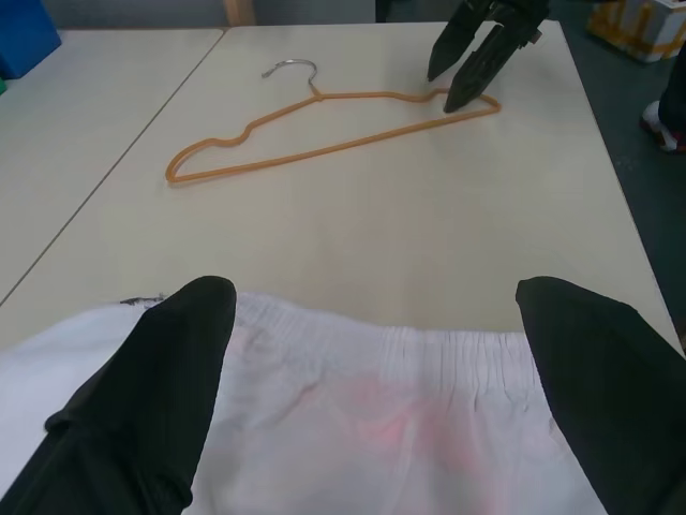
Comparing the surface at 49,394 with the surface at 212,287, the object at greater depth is the surface at 49,394.
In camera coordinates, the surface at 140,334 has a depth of 7.1 cm.
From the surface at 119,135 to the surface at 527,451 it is 40.1 cm.
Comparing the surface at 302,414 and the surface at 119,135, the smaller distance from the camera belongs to the surface at 302,414.
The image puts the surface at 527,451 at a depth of 16.9 cm.
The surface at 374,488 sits 16.3 cm from the camera.
